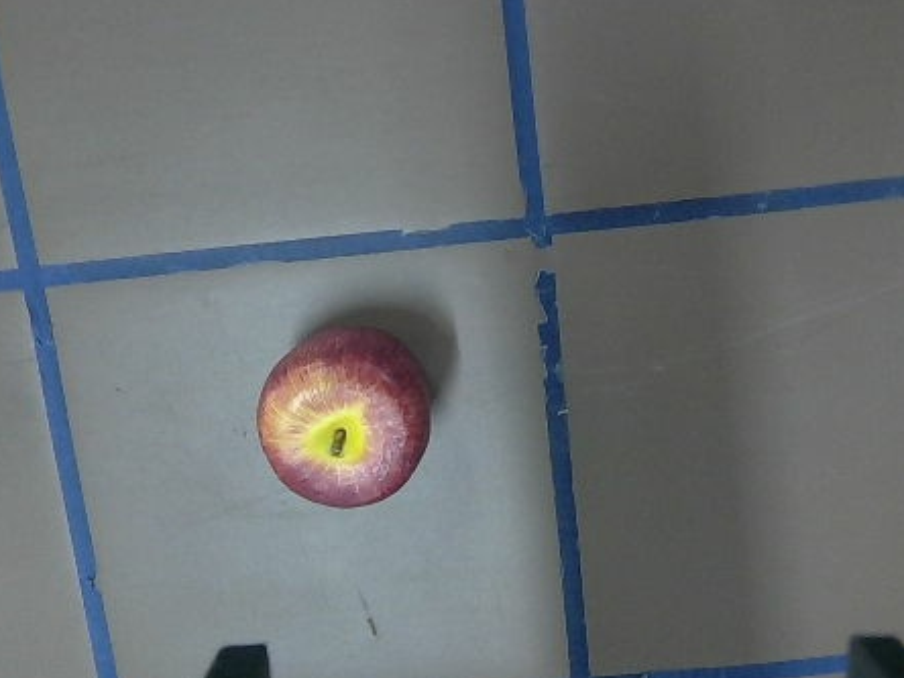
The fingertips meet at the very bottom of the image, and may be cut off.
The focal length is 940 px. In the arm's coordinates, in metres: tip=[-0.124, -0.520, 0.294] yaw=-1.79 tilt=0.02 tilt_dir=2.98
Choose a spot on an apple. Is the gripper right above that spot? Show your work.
Apple: pixel (345, 400)
Spot straight below the gripper: (509, 357)
Error right in the image ≈ -0.070 m
Error up in the image ≈ -0.005 m
Image right, in the arm's axes = (cos(yaw), sin(yaw)) = (cos(-1.79), sin(-1.79)) = (-0.217, -0.976)
Image up, in the arm's axes = (-sin(yaw), cos(yaw)) = (0.976, -0.217)
Move = error right * image right + error up * image up = -0.070 * (-0.217, -0.976) + (-0.005) * (0.976, -0.217) = (0.010, 0.069) m
Goal = tip + move = (-0.124, -0.520) + (0.010, 0.069) = (-0.114, -0.451) m
Length of the move = sqrt(0.010^2 + 0.069^2) = 0.070 m
Lined up (within 0.02 m)? 0.070 >= 0.02, so no
